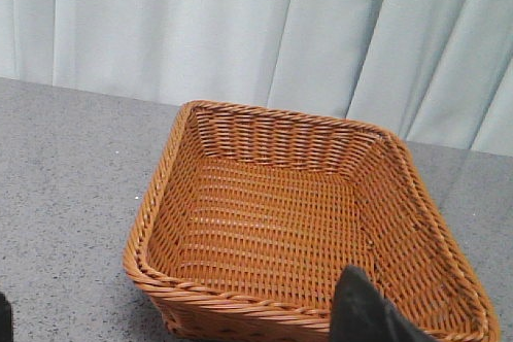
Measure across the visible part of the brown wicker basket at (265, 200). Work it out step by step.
Real size ≈ 24.2 cm
Edge pixels: (139, 210), (464, 256)
Apparent size = √((464 - 139)² + (256 - 210)²) = 328 px
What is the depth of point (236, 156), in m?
0.593
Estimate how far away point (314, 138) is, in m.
0.579
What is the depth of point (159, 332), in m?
0.365
